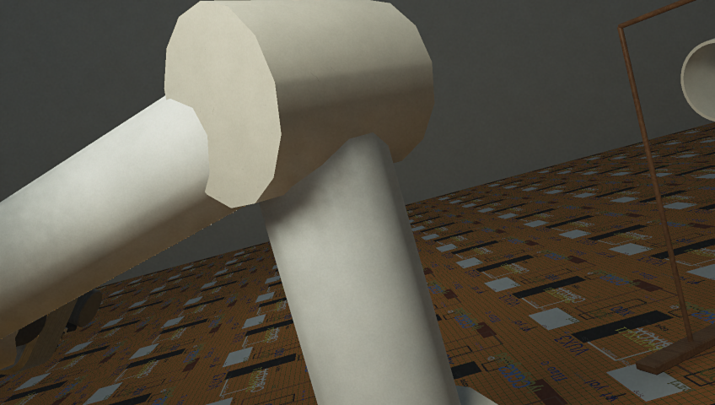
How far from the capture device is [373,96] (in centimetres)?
28.0

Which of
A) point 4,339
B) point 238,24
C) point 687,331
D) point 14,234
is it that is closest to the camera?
point 238,24

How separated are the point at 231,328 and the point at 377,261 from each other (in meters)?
1.34

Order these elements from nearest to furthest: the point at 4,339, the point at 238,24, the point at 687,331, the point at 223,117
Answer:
1. the point at 238,24
2. the point at 223,117
3. the point at 4,339
4. the point at 687,331

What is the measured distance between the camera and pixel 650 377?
715 millimetres

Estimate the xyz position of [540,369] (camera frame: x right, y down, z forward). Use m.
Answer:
(0.248, 0.227, 0.816)

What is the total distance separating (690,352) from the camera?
736mm

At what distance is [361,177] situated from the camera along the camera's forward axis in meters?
0.28

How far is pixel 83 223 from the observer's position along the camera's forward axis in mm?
311

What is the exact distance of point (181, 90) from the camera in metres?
0.29

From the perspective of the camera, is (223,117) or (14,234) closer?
(223,117)

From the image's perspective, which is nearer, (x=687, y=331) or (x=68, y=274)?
(x=68, y=274)

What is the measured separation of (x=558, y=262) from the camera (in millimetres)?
1344

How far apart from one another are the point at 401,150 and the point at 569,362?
0.61 meters

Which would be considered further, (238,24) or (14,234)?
(14,234)

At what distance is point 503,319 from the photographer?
3.482 ft

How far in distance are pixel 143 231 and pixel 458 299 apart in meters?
1.02

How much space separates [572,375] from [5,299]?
66.7 centimetres

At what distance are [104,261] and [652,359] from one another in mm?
663

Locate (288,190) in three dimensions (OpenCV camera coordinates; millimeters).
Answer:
(-32, -6, 278)

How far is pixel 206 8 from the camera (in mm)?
260

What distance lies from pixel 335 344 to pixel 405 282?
0.04 metres

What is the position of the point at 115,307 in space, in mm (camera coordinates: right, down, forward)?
(-989, 430, 2465)
